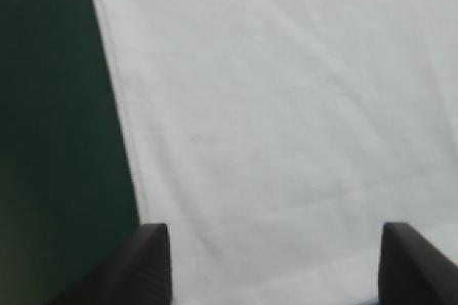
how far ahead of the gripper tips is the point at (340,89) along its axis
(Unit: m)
0.145 meters.
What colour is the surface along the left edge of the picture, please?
Very dark green
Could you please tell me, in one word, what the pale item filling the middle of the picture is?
Cloth
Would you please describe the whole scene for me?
A plain white piece of fabric with a few soft creases covers most of the view, lying on a dark green surface that shows along the left side. Two dark gripper fingers are visible at the bottom left and bottom right corners.
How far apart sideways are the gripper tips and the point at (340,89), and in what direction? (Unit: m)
0.033 meters right.
